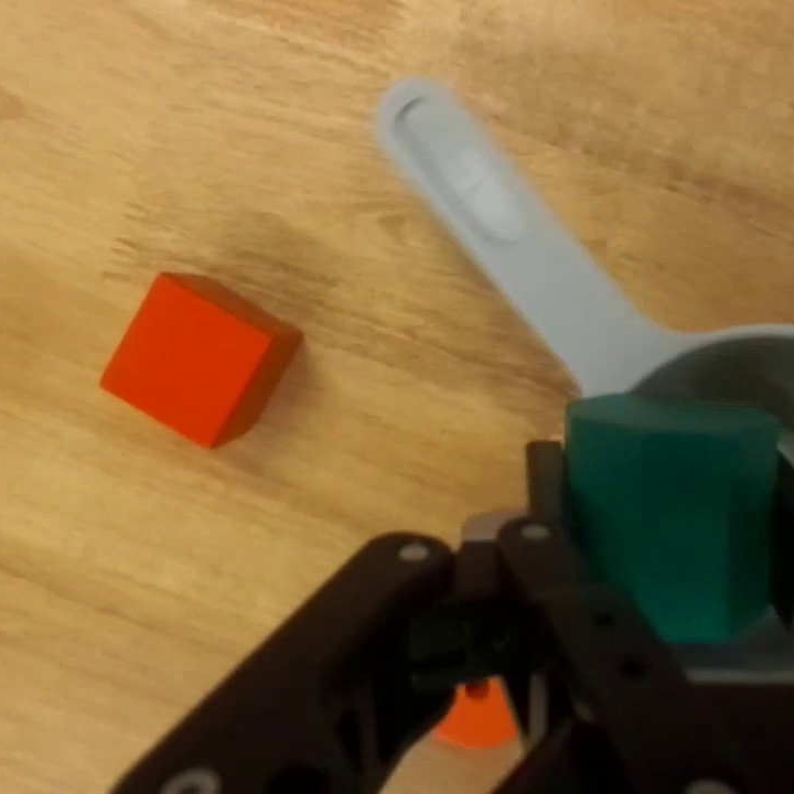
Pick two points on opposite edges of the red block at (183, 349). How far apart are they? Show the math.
Actual size ≈ 3.9 cm
Opposite edges: (133, 320), (269, 399)
Apparent size = √((269 − 133)² + (399 − 320)²) = 157 px
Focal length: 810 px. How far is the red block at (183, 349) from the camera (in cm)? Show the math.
Distance = focal length × actual size / apparent size = 810 × 3.9 / 157 = 20.1 cm
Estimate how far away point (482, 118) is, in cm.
21.7
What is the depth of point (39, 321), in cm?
22.4
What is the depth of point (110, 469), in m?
0.229
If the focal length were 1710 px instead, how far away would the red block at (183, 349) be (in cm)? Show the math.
Distance = focal length × actual size / apparent size = 1710 × 3.9 / 157 = 42.5 cm
